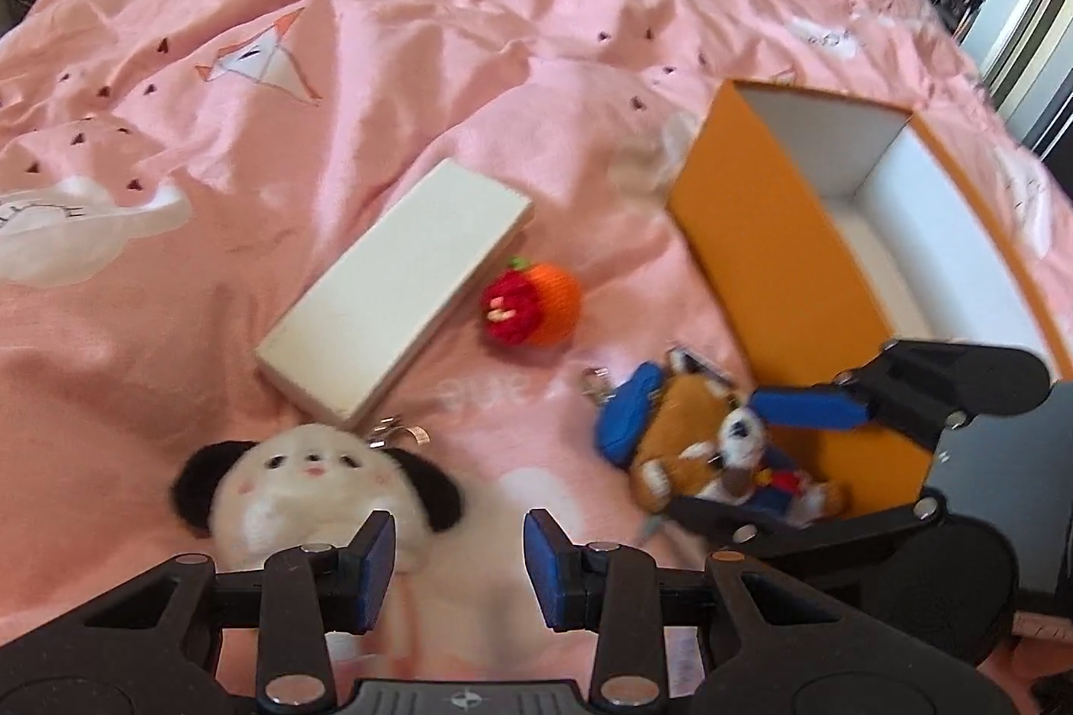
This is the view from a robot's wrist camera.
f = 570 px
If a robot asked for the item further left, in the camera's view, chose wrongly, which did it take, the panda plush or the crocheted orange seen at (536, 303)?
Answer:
the crocheted orange
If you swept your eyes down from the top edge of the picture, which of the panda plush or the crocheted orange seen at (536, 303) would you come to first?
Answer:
the crocheted orange
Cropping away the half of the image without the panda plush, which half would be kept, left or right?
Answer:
left
